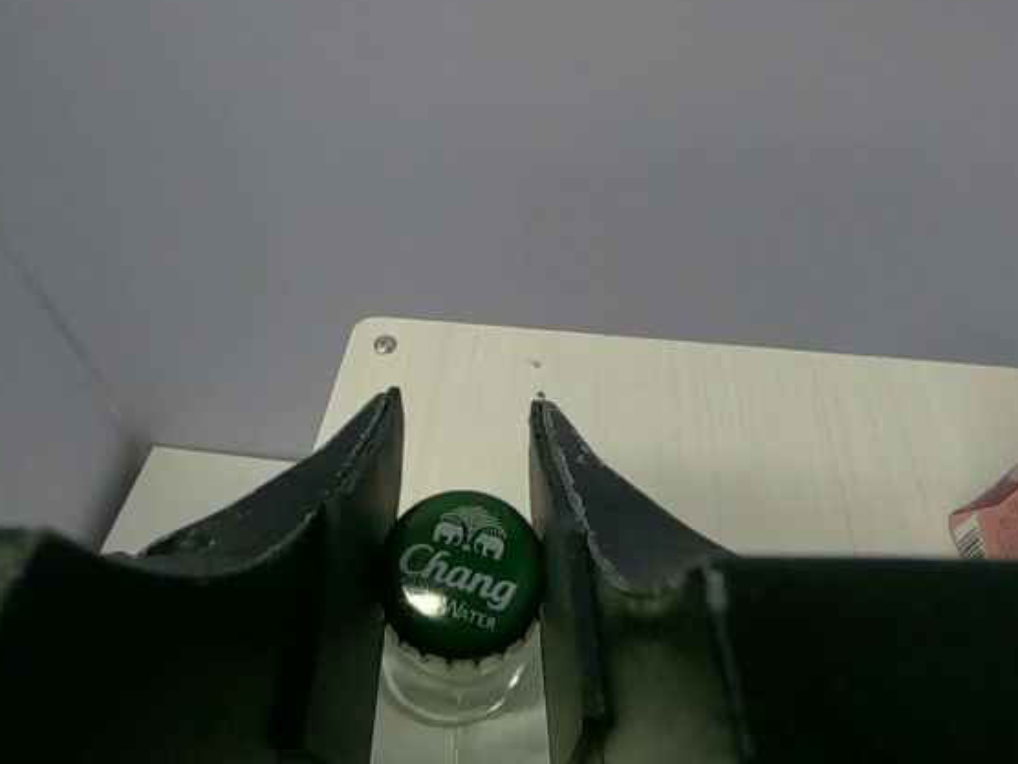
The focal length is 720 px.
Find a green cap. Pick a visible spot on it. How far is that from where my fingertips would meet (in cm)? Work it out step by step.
Where the fingertips would meet: at (470, 414), depth ≈ 14.9 cm
Green cap: at (462, 554), depth ≈ 11.3 cm
Forward = object depth - fingertip depth = 11.3 - 14.9 = -3.6 cm
Right of the fingertips ≈ 0.0 cm
Down from the fingertips ≈ 1.8 cm
Distance = √(forward² + right² + down²) = √((-3.6)² + 0.0² + 1.8²) = 4.0 cm
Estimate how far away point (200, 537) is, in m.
0.08
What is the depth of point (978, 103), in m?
0.37
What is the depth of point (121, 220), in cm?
50.5
